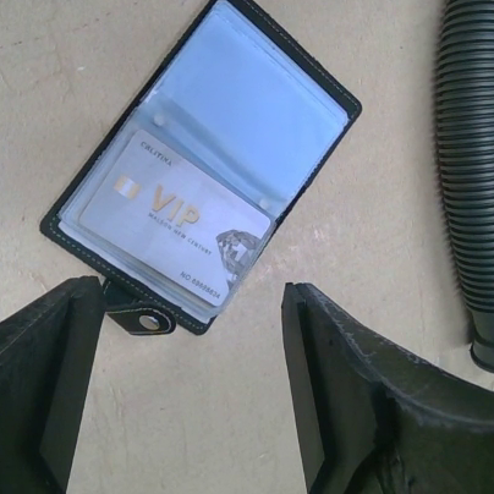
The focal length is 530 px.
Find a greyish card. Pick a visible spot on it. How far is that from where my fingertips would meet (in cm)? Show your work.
Where the fingertips would meet: at (191, 290), depth ≈ 14.8 cm
Greyish card: at (162, 209), depth ≈ 26.3 cm
Ahead = object depth − fingertip depth = 26.3 − 14.8 = 11.5 cm
Right of the fingertips ≈ -2.0 cm
Down from the fingertips ≈ -2.1 cm
Distance = √(ahead² + right² + down²) = √(11.5² + (-2.0)² + (-2.1)²) = 11.9 cm
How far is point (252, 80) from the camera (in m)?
0.276
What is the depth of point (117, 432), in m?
0.280
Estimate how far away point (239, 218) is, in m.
0.277
